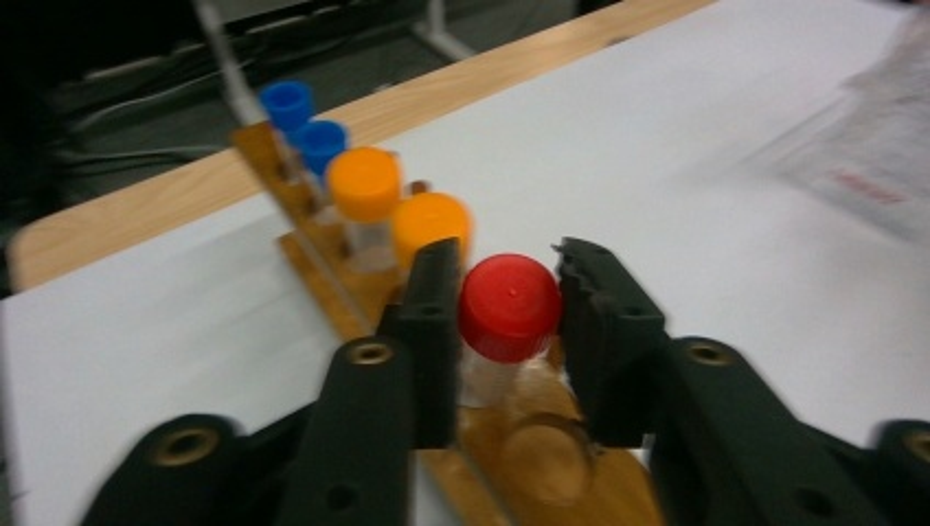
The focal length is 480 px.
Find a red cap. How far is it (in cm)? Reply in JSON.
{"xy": [507, 301], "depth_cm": 8.7}
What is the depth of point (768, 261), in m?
0.27
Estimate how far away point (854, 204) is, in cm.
29.7
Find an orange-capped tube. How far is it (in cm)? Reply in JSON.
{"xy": [363, 172], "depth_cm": 13.4}
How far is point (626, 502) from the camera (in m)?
0.12
